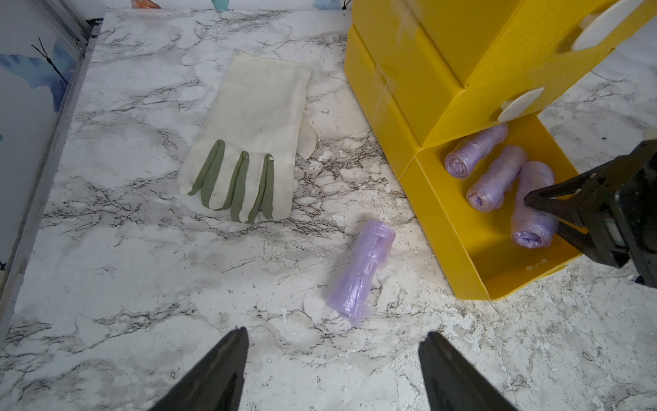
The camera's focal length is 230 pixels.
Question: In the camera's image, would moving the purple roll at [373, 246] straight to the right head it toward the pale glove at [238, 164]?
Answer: no

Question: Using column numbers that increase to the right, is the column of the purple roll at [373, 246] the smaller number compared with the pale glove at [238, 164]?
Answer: no

